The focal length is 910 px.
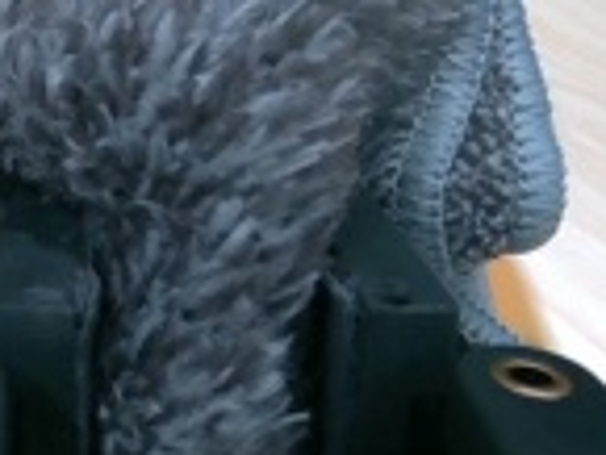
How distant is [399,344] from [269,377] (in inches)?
0.46

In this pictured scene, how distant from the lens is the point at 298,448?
0.08 meters

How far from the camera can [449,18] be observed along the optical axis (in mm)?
96

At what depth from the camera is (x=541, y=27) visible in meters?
0.33

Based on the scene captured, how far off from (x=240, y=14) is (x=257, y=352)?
0.096 feet

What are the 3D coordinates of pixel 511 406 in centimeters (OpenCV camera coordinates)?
(1.5, 1.3, 7.1)

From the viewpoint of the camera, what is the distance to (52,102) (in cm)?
7.6

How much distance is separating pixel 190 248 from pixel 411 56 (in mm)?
31

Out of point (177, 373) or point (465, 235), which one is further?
point (465, 235)

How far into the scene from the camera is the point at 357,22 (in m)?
0.08

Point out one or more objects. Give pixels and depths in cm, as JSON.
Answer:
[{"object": "grey fluffy cloth", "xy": [160, 131], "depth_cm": 7.7}]

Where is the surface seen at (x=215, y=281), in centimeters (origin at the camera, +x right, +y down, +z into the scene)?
(-0.8, 0.5, 7.9)

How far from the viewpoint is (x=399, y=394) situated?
0.259 ft

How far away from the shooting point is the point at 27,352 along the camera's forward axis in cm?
7.2

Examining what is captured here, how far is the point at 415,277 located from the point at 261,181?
0.02 meters

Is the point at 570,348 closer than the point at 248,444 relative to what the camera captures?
No

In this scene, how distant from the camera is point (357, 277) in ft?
0.27

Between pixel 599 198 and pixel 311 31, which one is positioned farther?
pixel 599 198
